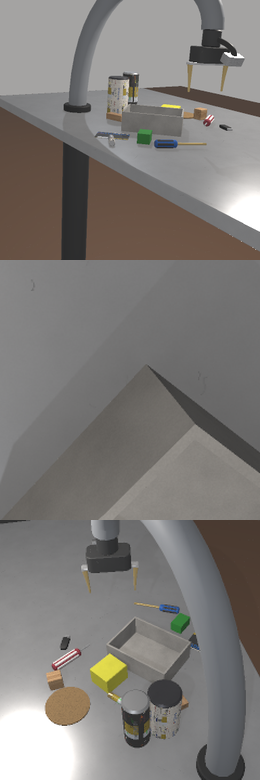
Depth estimate for point 153,449, please. Tell me briefly.
Close to 0.187 m.
Give me the range from the camera to point 87,351. Tell me briefly.
Somewhere near 0.216 m.
Checking: how far is point 145,438 from my camera right now? Tell me briefly.
Looks like 0.194 m.
Work out how far point 109,355 is from the camera's viewpoint. Tell me briefly.
I'd say 0.220 m.
Camera distance of point 183,422? Tell me briefly.
The camera is 0.183 m from point 183,422.
Checking: how far is point 145,438 from point 183,422? Tell me briefly.
Looks like 0.017 m.
